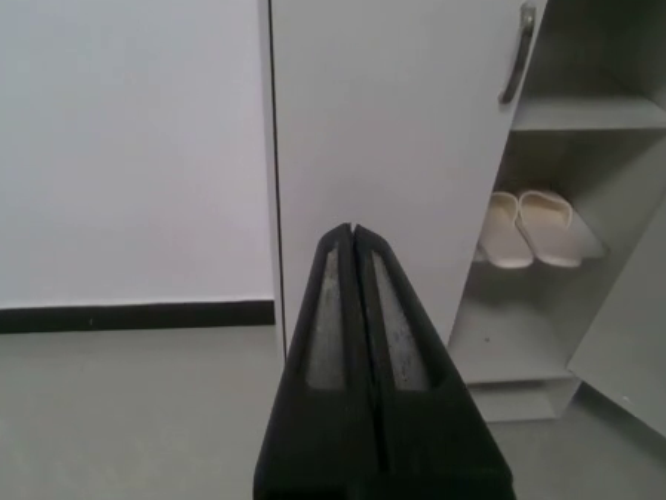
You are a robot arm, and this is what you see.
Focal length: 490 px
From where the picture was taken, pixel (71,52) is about 0.64 metres away.
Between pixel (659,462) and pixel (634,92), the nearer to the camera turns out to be pixel (634,92).
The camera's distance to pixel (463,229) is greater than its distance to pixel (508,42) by 0.13 metres.
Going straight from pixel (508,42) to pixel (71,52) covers 0.54 metres.
